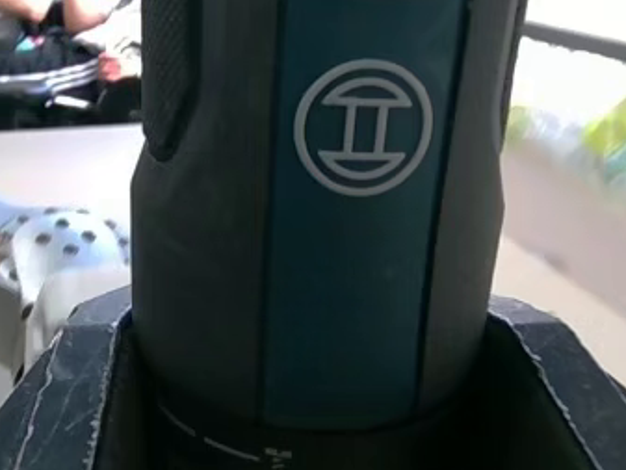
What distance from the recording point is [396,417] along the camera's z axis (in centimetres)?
7.2

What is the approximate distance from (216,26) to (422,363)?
36mm

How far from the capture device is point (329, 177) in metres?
0.061

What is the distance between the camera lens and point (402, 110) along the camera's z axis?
61 millimetres

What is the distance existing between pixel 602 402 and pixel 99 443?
44 millimetres

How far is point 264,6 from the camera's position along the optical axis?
5.8 centimetres

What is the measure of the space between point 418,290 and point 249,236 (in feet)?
0.053

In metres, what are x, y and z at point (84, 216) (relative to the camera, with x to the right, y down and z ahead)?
(-0.088, -0.007, 0.276)

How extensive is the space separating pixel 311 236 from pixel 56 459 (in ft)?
0.092

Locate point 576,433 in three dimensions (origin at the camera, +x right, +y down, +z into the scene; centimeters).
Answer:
(2.2, 1.7, 6.3)

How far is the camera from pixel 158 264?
6.9 cm

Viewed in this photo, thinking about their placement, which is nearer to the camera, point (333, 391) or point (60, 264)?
point (333, 391)

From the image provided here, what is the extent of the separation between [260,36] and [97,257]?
0.213 metres

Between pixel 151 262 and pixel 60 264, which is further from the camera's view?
pixel 60 264

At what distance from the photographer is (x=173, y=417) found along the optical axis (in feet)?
0.244

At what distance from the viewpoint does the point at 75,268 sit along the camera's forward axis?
0.829 ft

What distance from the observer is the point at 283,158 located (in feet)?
0.199

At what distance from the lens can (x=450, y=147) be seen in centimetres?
6.3

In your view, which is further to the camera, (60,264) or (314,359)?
(60,264)

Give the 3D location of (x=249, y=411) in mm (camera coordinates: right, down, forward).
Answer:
(-6, 17, 69)

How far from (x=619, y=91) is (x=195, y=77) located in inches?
24.71
